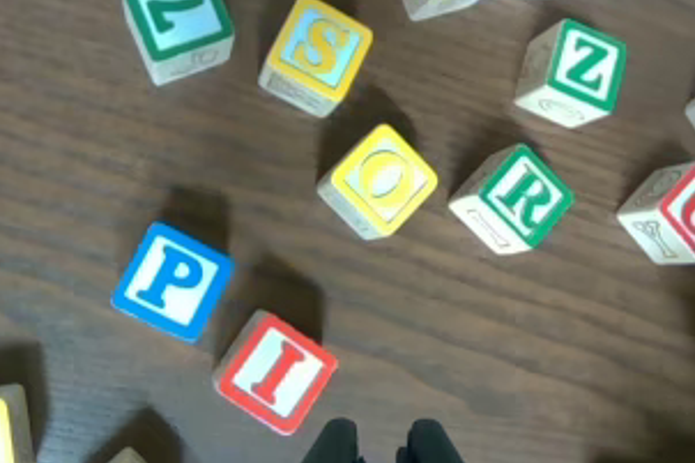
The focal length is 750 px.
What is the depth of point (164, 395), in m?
0.265
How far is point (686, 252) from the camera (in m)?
0.294
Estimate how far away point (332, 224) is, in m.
0.287
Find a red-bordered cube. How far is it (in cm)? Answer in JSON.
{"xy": [272, 374], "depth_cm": 24.6}
